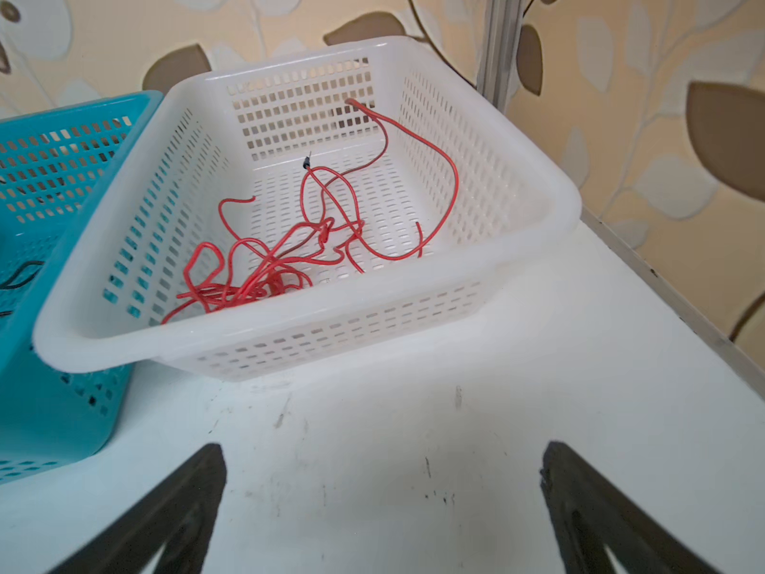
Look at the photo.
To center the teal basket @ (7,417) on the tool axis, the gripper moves 16.9 centimetres left and 2.8 centimetres down.
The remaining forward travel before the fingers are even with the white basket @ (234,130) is 35.8 centimetres.
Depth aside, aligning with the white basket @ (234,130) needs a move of 18.0 centimetres left and 6.7 centimetres up.
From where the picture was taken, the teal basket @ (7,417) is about 14.4 centimetres away.
